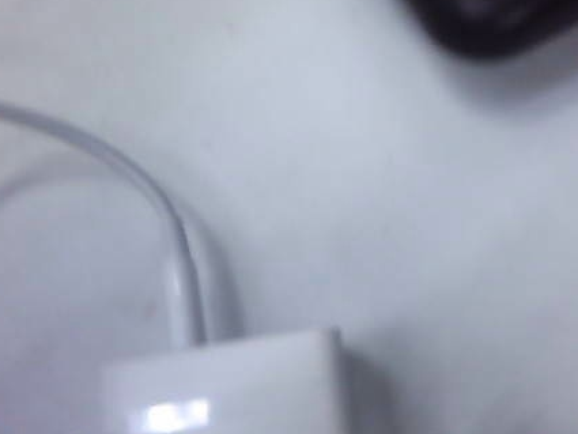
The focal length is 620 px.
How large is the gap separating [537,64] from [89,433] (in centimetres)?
13.5

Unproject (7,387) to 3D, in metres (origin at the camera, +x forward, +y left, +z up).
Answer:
(0.141, 0.062, -0.037)

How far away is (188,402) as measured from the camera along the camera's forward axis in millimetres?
94

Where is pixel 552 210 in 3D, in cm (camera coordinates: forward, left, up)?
(14.1, -6.1, 0.2)

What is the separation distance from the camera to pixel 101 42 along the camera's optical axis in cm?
16.3

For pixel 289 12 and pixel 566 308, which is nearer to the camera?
pixel 566 308

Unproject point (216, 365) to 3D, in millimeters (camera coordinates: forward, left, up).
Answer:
(95, 11, -22)

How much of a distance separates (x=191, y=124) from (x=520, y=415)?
0.330ft

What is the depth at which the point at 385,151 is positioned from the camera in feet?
0.49

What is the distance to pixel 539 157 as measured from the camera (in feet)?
0.47

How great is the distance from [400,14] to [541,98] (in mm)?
42

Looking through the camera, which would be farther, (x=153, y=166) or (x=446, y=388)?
(x=153, y=166)

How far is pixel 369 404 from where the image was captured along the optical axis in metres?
0.13

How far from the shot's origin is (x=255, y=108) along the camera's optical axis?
0.15 metres

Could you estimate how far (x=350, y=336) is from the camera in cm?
13.7

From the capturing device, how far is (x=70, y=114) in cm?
15.8

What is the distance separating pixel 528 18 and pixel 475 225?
46 mm

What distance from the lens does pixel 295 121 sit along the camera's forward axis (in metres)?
0.15

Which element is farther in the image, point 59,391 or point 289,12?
point 289,12

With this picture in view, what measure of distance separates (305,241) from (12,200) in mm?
71

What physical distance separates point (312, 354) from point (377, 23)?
0.10 meters
